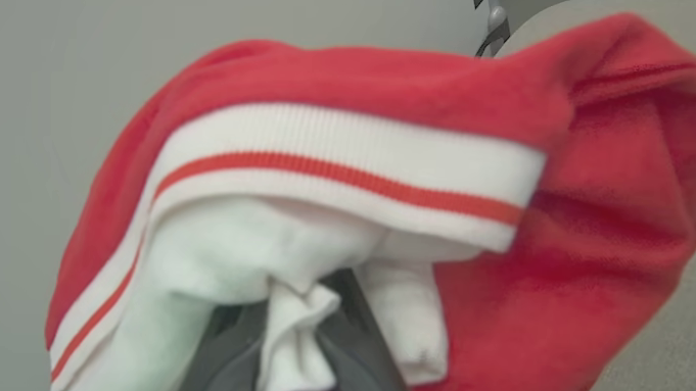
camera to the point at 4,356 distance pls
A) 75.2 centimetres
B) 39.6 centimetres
B
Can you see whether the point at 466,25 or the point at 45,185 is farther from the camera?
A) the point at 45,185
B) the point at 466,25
B
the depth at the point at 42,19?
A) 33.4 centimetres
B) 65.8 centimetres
A
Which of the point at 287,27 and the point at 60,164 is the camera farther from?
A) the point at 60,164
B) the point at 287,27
B
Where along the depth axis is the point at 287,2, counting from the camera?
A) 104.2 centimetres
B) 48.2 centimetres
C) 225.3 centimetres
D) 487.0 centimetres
B
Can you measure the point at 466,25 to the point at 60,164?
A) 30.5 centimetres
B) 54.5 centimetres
B
